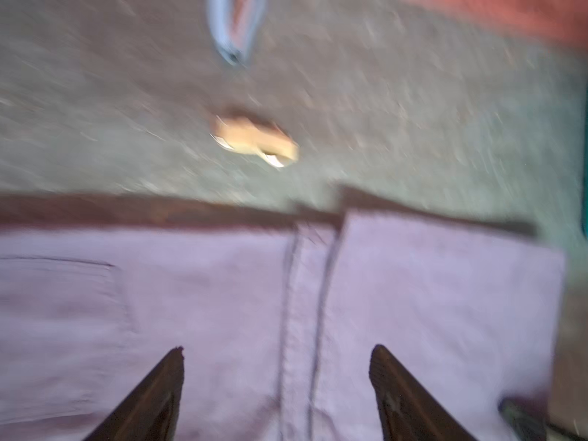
how far is point 14,279 from point 168,20 in real life
Options: 14.5 centimeters | 89.8 centimeters | 48.9 centimeters | 26.6 centimeters
26.6 centimeters

depth of point 268,200
Options: 25.3 centimeters | 11.9 centimeters | 53.4 centimeters
25.3 centimeters

How far into the scene is point 296,85, counting from the camera?
Options: 56.3 centimeters | 120.6 centimeters | 26.3 centimeters
26.3 centimeters

quick q: point 168,20 under 40 centimeters from the cam?
Options: No | Yes
Yes

Estimate depth: point 281,46.
Options: 121.2 centimeters | 43.4 centimeters | 72.5 centimeters | 26.0 centimeters
26.0 centimeters

Check whether point 358,296 lies at a greater depth than point 202,317.
Options: No | Yes
Yes

Depth estimate for point 14,279, please.
Options: 61.0 centimeters | 35.1 centimeters | 105.9 centimeters | 20.2 centimeters
20.2 centimeters

